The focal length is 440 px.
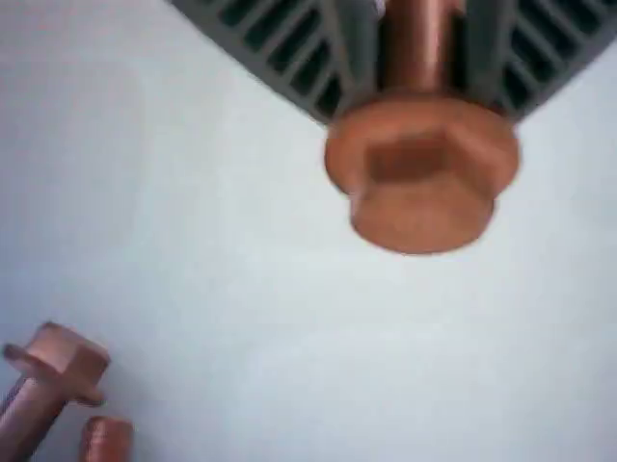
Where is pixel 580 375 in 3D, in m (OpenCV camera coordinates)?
(0.151, 0.080, 0.234)

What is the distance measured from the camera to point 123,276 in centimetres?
21.2

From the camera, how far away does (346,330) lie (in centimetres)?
22.3

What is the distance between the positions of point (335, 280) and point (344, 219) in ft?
0.104

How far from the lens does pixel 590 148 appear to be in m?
0.188

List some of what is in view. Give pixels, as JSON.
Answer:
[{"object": "copper bolt", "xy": [421, 177]}]

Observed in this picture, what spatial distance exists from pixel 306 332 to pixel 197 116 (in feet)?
0.386

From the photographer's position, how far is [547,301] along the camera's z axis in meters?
0.216

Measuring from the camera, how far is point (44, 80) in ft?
0.578

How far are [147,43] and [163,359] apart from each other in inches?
6.04

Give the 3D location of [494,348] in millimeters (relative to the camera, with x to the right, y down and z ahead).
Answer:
(101, 64, 227)

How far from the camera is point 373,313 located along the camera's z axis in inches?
8.64

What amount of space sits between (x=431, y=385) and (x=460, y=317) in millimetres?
44

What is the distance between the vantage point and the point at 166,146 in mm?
187

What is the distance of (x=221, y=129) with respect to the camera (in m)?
0.184
